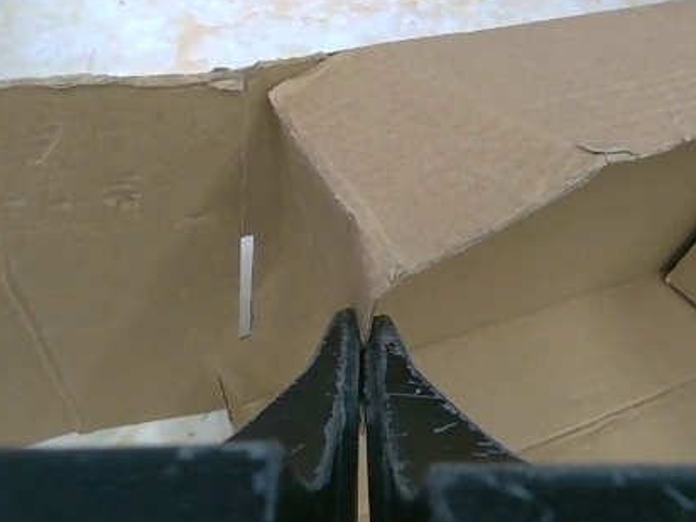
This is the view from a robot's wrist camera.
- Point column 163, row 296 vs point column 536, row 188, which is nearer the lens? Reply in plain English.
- Point column 536, row 188 is closer.
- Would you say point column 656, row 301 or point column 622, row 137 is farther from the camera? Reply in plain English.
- Looks like point column 656, row 301.
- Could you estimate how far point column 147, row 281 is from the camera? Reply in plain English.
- That's 20.1 cm.
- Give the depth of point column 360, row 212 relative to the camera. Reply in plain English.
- 13.2 cm, roughly.
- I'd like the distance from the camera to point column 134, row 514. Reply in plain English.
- 3.2 cm from the camera.
